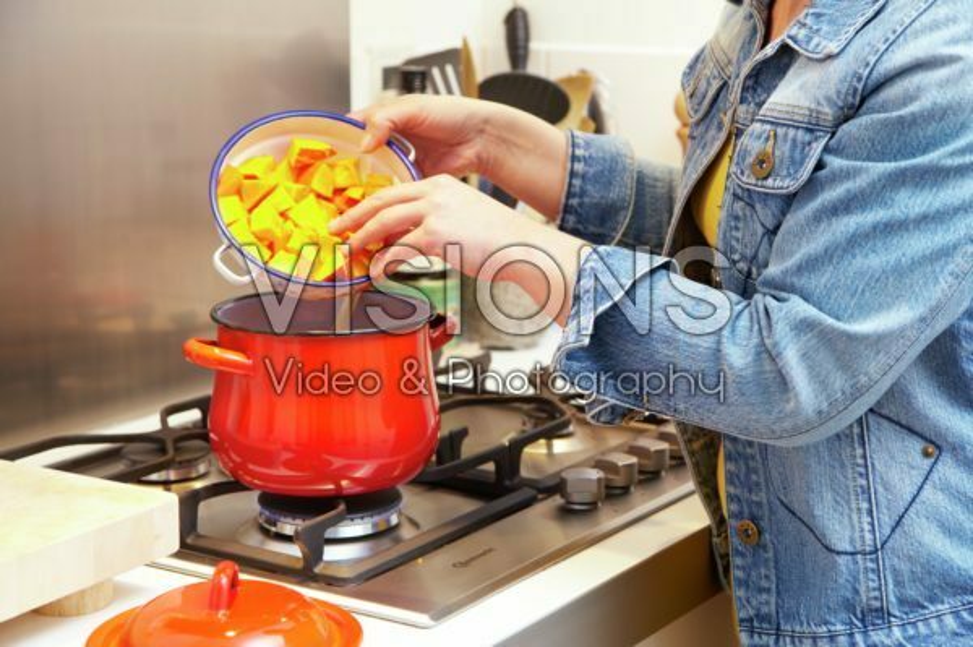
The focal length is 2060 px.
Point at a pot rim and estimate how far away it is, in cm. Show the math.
Location: (328, 333)
Endpoints: (210, 317), (440, 315)
Apparent span = sqrt((440 - 210)^2 + (317 - 315)^2) = 230 px
True span ≈ 20.0 cm
Depth = focal length * true span / apparent span = 2060 * 20.0 / 230 = 179.1 cm
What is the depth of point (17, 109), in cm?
202.6
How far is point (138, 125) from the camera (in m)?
2.18
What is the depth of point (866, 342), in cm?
157.6
